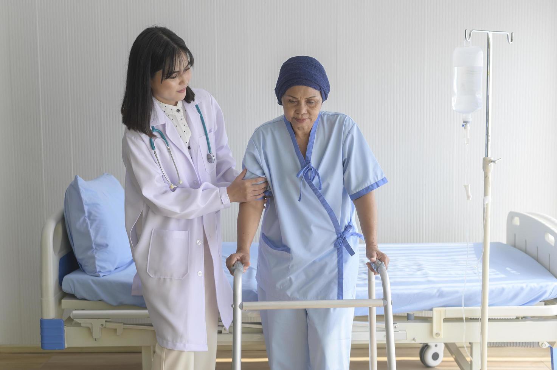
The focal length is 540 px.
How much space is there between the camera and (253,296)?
6.74ft

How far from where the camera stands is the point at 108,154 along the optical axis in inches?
115

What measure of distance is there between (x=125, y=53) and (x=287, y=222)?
5.64 feet

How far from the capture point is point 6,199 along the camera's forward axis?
292 centimetres

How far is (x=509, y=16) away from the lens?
291 cm

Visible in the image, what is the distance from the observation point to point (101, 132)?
2.91 metres

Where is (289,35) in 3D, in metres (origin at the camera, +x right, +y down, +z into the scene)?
(0.06, -0.81, 2.89)

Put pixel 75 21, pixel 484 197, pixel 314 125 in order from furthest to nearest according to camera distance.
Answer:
pixel 75 21 > pixel 484 197 > pixel 314 125

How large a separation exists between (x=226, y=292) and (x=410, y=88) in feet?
5.49

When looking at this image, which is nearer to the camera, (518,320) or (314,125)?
(314,125)

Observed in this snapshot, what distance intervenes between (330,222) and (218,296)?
1.56 ft

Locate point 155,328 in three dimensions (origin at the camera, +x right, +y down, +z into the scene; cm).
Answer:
(-41, 48, 178)

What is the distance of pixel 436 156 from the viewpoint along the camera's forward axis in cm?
297

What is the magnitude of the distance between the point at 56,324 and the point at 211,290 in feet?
2.33

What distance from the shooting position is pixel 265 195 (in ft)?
5.50

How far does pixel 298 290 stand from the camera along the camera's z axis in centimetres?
162

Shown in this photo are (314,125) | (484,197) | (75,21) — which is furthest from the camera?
(75,21)

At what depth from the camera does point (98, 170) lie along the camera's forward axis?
2930 millimetres

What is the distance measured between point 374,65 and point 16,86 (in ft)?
6.32

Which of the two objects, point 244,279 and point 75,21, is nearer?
point 244,279

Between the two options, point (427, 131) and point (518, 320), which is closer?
point (518, 320)

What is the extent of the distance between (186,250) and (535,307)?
4.49 feet

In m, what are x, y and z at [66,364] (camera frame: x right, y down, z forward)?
(-1.11, 0.94, 2.81)
